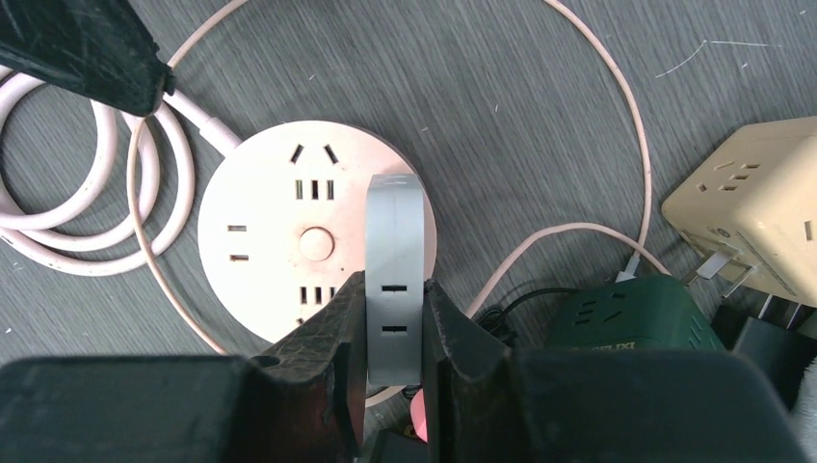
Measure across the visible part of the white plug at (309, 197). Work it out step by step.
Actual size ≈ 9.3 cm
Endpoints: (215, 292), (373, 135)
Size in pixels = sqrt((373 - 215)^2 + (292 - 135)^2) = 223 px
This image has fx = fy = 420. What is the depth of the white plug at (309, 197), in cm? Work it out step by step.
Depth = focal length * actual size / size in pixels = 420 * 9.3 / 223 = 17.5 cm
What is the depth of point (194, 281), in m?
0.20
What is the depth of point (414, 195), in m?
0.12
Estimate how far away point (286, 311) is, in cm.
17.6
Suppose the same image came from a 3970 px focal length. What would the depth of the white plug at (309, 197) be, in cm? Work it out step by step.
Depth = focal length * actual size / size in pixels = 3970 * 9.3 / 223 = 165.6 cm
